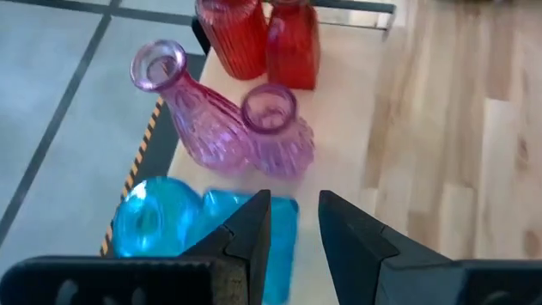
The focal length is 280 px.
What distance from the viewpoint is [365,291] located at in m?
0.07

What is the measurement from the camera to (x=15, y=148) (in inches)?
60.74

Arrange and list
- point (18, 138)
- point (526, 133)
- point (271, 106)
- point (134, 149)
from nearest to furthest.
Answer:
point (271, 106)
point (526, 133)
point (134, 149)
point (18, 138)

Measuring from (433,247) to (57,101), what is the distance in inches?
76.94

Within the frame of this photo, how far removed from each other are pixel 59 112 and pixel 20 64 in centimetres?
52.8

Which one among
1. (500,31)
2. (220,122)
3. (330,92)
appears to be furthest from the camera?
(500,31)

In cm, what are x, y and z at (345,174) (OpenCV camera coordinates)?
(7.2, 2.2, 26.9)

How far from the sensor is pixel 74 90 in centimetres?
161.1

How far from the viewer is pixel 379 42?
307mm

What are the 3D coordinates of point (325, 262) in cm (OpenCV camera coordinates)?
(4.9, 9.9, 24.8)

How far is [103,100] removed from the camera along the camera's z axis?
1551 millimetres

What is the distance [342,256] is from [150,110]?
61.63 inches

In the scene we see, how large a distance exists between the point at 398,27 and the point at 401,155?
0.23 meters

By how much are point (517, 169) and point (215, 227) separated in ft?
1.40

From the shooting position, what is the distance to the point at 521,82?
0.42 m

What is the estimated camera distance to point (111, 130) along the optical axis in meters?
1.48

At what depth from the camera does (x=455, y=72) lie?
43.7cm

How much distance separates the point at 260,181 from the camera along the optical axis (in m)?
0.28

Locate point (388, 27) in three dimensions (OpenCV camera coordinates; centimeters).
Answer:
(13.2, -14.1, 31.1)

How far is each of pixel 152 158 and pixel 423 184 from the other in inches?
49.12

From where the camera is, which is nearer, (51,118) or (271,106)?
(271,106)

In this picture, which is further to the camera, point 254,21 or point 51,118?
point 51,118

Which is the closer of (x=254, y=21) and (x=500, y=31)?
(x=254, y=21)
